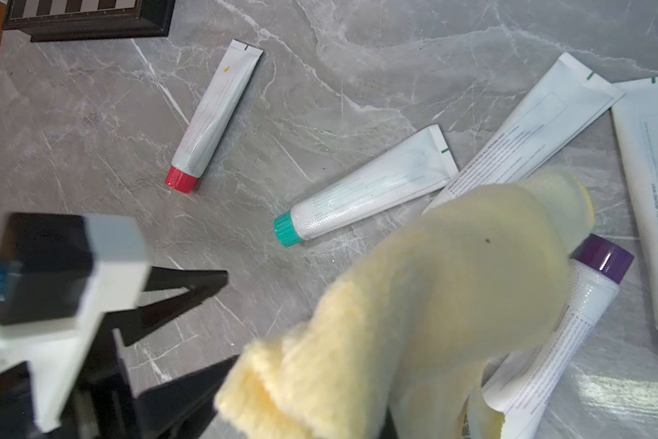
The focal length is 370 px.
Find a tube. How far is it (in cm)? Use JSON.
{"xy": [413, 168], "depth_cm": 30.0}
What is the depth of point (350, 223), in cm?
32.6
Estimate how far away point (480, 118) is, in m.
0.292
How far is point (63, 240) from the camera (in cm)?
14.8
